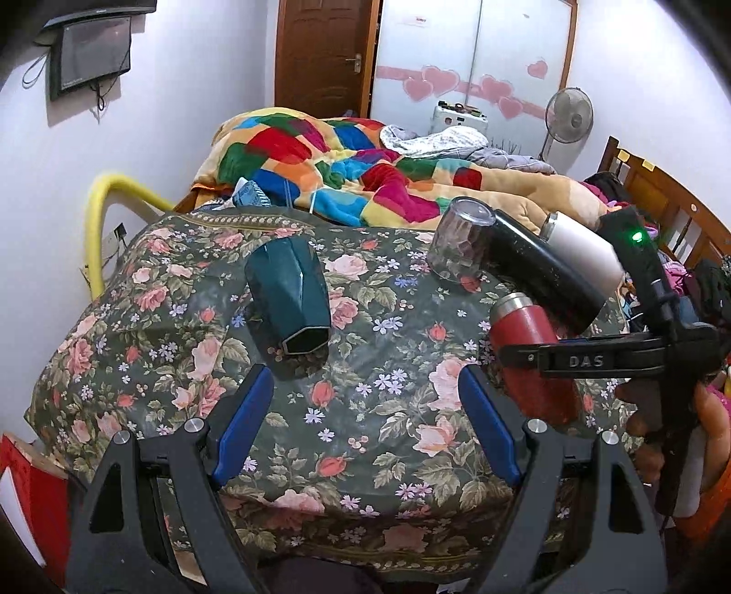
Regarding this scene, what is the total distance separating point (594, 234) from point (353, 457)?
1.335 ft

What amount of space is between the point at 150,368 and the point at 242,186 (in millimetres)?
452

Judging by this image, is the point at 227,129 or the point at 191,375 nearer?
the point at 191,375

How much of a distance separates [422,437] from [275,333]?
0.15m

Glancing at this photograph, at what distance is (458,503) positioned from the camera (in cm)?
16.3

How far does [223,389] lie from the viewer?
0.21 metres

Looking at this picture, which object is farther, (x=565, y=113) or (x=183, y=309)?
(x=565, y=113)

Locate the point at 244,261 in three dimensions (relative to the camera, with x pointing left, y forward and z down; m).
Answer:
(0.159, 0.342, -0.043)

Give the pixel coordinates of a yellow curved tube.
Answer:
(98, 220)

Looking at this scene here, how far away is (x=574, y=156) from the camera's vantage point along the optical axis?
4.821 ft

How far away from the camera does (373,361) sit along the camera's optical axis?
247 millimetres

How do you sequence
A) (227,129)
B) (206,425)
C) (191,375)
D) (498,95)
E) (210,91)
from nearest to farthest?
(206,425) → (191,375) → (227,129) → (210,91) → (498,95)

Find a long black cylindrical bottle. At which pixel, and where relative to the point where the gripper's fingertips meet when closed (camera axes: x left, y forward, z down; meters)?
[544,270], offset (-0.208, 0.151, -0.064)

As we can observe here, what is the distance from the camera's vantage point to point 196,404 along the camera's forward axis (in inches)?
9.48

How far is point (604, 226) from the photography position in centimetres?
60.3

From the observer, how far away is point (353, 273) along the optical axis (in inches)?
12.75

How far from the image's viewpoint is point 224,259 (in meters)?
0.34

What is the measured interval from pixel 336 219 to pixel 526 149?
2.12 m

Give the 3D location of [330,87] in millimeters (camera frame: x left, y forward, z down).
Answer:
(342, 2115, -1958)

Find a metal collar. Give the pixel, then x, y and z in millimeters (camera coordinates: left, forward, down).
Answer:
(546,224), at (-248, 323, -98)
